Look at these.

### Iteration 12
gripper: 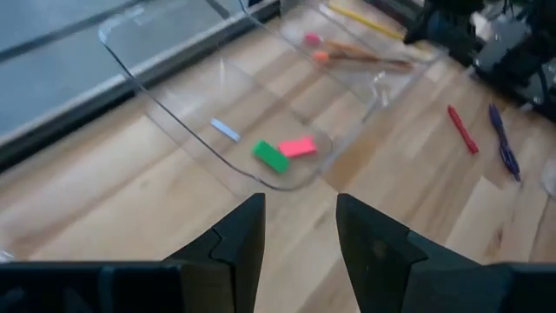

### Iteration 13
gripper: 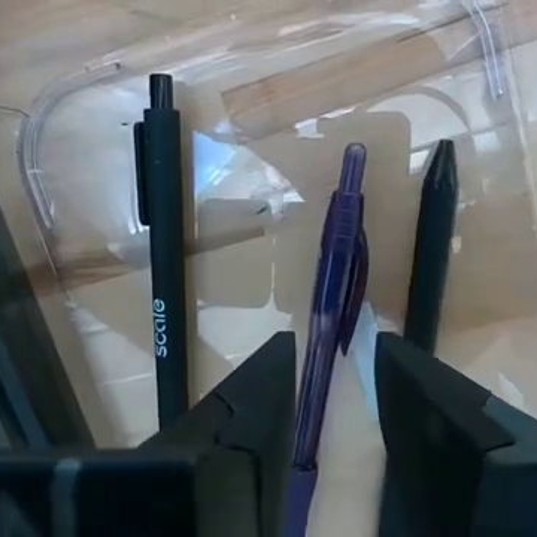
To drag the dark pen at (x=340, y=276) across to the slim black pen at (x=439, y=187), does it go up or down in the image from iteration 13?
Up.
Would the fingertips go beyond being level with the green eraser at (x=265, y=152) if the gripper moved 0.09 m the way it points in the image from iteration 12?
No.
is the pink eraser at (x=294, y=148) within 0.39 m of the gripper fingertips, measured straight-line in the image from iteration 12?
Yes.
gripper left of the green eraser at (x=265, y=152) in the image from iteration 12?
No.
